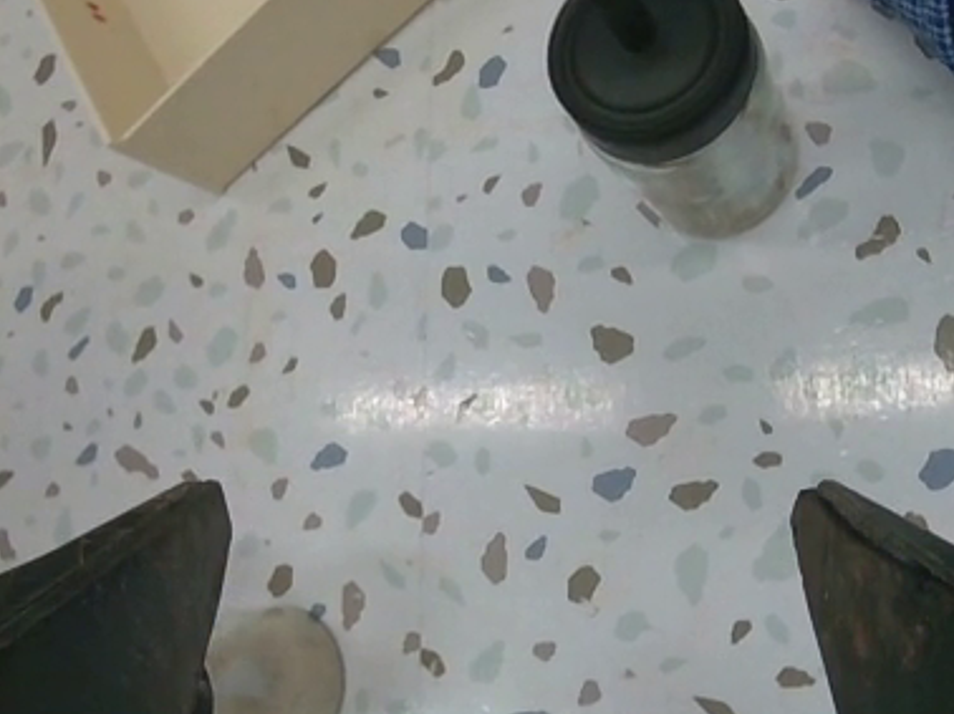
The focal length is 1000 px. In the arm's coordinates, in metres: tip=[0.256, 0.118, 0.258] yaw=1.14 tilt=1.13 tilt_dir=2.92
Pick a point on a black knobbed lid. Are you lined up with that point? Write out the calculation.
Black knobbed lid: pixel (654, 54)
Where the gripper would land if lowered straight down: (789, 556)
Offset right in the image ≈ -0.011 m
Offset up in the image ≈ 0.146 m
Image right, in the arm's axes = (cos(yaw), sin(yaw)) = (cos(1.14), sin(1.14)) = (0.418, 0.909)
Image up, in the arm's axes = (-sin(yaw), cos(yaw)) = (-0.909, 0.418)
Move = offset right · image right + offset up · image up = -0.011 · (0.418, 0.909) + 0.146 · (-0.909, 0.418) = (-0.137, 0.051) m
Target = tip + move = (0.256, 0.118) + (-0.137, 0.051) = (0.119, 0.169) m
Length of the move = √((-0.137)² + 0.051²) = 0.146 m
Lined up (within 0.02 m)? 0.146 ≥ 0.02, so no
